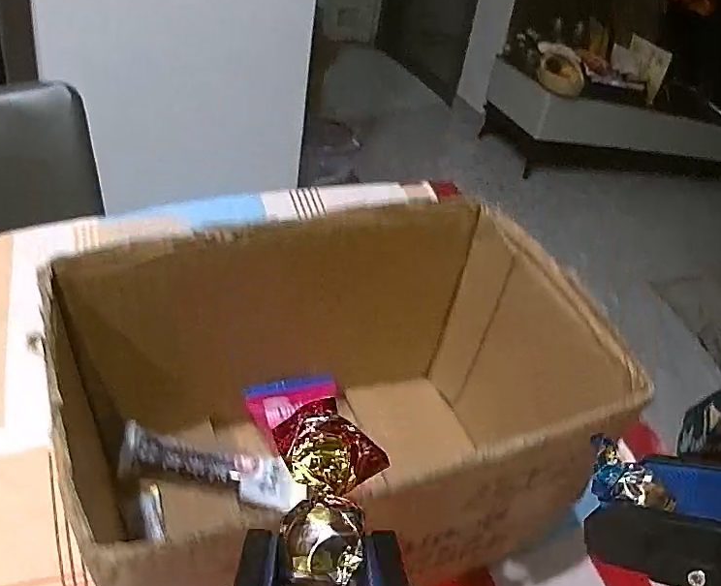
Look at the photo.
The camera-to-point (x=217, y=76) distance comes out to 1.3 m.
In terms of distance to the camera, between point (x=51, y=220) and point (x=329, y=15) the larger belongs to point (x=329, y=15).
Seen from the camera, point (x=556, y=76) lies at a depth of 2.1 m.
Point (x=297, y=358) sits 0.3 m from the camera.
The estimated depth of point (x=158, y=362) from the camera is 0.3 m.
